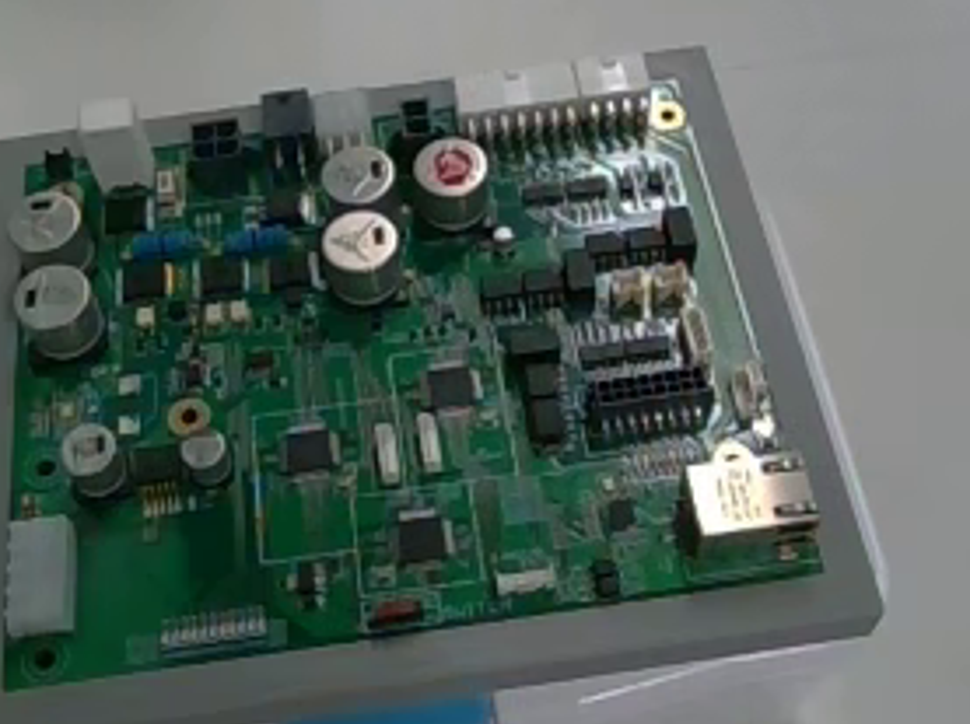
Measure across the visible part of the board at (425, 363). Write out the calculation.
Actual size: about 16.9 cm
Endpoints: (15, 419), (750, 319)
Size in pixels = sqrt((750 - 15)^2 + (419 - 319)^2) = 742 px
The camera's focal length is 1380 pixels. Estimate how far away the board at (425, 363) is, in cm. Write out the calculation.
Depth = focal length * actual size / size in pixels = 1380 * 16.9 / 742 = 31.4 cm
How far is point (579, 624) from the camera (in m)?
0.28
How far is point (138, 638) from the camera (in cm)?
28.4
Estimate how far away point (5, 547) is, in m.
0.29
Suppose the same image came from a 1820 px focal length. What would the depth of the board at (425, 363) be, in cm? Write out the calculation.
Depth = focal length * actual size / size in pixels = 1820 * 16.9 / 742 = 41.5 cm
